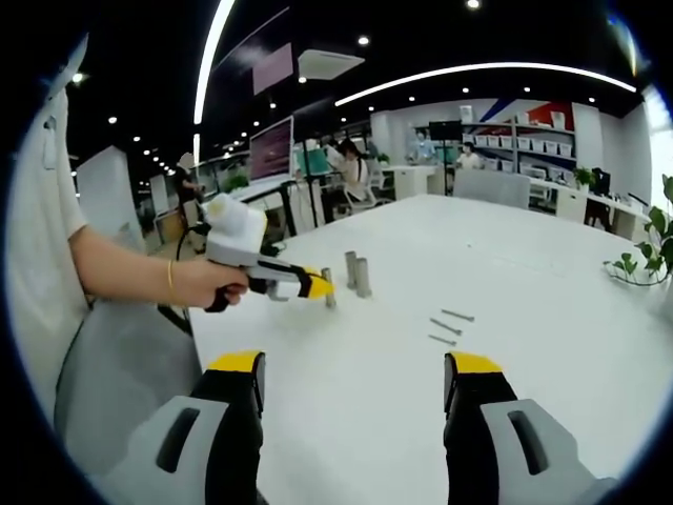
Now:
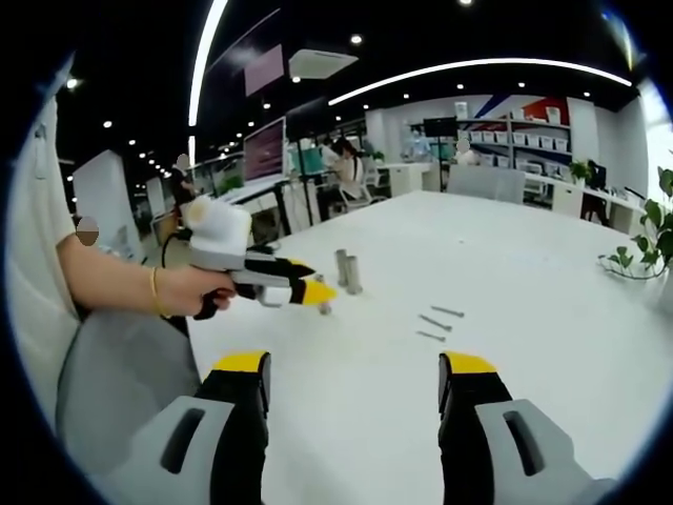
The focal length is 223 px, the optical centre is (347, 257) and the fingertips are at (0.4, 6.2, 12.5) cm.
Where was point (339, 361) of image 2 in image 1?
[347, 362]
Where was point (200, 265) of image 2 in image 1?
[216, 260]
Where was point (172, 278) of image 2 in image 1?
[189, 271]
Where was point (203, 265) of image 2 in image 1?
[219, 260]
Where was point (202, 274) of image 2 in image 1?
[217, 268]
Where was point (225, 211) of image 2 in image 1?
[241, 208]
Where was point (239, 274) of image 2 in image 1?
[253, 269]
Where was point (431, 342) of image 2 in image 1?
[441, 346]
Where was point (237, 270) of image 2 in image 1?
[250, 266]
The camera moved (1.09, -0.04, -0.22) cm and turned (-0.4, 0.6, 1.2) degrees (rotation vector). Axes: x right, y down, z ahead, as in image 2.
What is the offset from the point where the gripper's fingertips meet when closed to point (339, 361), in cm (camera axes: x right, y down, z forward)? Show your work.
Match in image 1: (347, 362)
Lens distortion: small
Without the rotation = (347, 362) rotated by (0.4, -0.6, -1.2) degrees = (347, 360)
Parallax in x = 347 - 339 = 8 px, too small to triangulate
Depth by eye ≈ 24.9 cm
Right of the camera ≈ -1.0 cm
Down from the camera ≈ 12.6 cm
From the fingertips = (right, down, depth) - fingertips = (-1.0, 12.6, 24.9) - (0.4, 6.2, 12.5) = (-1.4, 6.4, 12.4) cm
Between the fingers? no
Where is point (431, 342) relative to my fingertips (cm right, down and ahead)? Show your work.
Match in image 1: (441, 346)
Lens distortion: too large to triangulate
Depth by eye ≈ 25.3 cm
Right of the camera ≈ 10.6 cm
Down from the camera ≈ 10.7 cm
From the fingertips = (right, down, depth) - fingertips = (10.6, 10.7, 25.3) - (0.4, 6.2, 12.5) = (10.2, 4.5, 12.8) cm
Between the fingers? no
